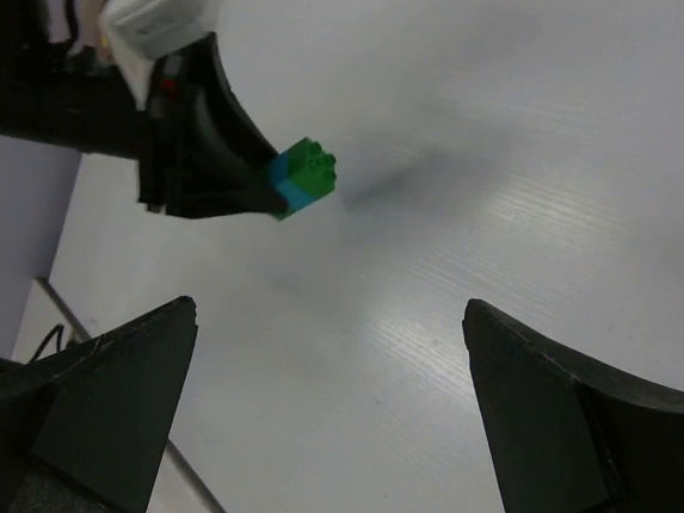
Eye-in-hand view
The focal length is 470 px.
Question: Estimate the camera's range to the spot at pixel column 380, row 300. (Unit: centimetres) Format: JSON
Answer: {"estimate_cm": 37.4}

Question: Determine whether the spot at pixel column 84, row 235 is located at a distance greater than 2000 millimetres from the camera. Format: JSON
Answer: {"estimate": false}

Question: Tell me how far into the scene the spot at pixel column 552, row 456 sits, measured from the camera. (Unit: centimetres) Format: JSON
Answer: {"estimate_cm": 8.5}

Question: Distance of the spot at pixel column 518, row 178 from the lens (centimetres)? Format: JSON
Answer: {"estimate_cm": 31.3}

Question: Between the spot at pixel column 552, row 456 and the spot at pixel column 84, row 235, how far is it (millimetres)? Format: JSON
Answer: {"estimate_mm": 788}

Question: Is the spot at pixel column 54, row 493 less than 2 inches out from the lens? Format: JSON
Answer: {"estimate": false}

